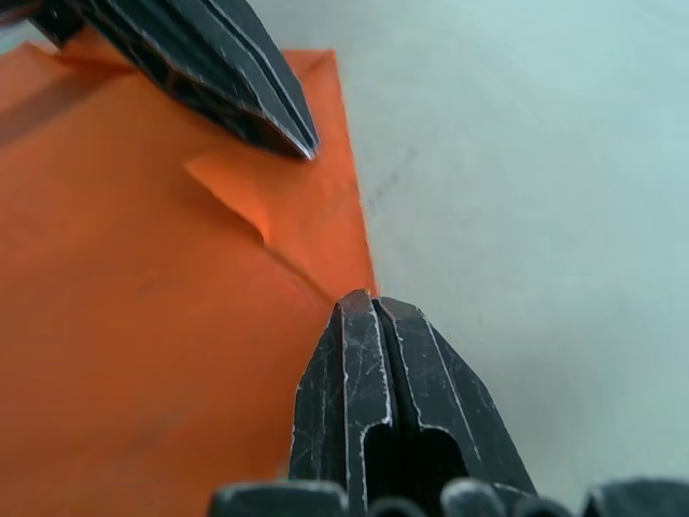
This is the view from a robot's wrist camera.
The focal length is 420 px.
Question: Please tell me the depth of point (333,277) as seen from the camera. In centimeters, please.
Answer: Relative to the camera, point (333,277) sits at a depth of 10.9cm.

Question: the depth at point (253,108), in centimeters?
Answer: From the lens, point (253,108) is about 11.3cm away.

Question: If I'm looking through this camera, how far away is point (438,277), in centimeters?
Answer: From where the picture was taken, point (438,277) is about 11.5cm away.

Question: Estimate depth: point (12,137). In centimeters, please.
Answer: The range from the camera to point (12,137) is 13.5cm.

